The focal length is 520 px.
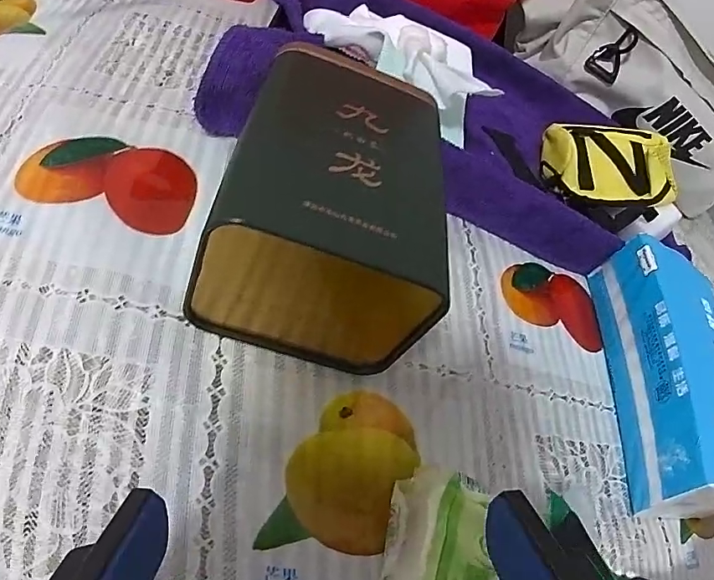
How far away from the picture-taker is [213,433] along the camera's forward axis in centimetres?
16.3

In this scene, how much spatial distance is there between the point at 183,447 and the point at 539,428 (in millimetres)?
163

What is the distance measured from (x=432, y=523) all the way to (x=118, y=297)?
0.136 metres

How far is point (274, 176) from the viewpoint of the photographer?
155 mm

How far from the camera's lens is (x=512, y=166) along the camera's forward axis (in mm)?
343

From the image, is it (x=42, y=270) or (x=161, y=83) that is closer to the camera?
(x=42, y=270)

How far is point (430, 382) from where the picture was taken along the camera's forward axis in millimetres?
215

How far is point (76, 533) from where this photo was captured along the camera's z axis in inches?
4.88

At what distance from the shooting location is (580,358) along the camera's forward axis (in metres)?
0.273

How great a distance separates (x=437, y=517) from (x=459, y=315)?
11.6cm

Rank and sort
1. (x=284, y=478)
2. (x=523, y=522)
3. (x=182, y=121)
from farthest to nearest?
(x=182, y=121)
(x=284, y=478)
(x=523, y=522)

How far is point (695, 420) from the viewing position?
0.206 metres

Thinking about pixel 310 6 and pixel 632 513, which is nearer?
pixel 632 513

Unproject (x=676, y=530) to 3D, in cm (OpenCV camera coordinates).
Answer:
(19.0, 13.1, 23.3)

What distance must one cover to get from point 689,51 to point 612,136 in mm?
185

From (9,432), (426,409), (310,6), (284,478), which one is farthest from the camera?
(310,6)

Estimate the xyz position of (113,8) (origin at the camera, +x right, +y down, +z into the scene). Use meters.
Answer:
(-0.157, -0.196, 0.281)

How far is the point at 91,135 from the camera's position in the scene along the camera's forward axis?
214 mm

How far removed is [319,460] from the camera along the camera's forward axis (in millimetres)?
174

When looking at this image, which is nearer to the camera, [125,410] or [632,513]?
[125,410]

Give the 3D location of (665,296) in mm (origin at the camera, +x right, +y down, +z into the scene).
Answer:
(172, -2, 249)

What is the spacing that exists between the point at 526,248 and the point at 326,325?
17.3cm

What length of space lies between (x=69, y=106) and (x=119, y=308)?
0.409ft
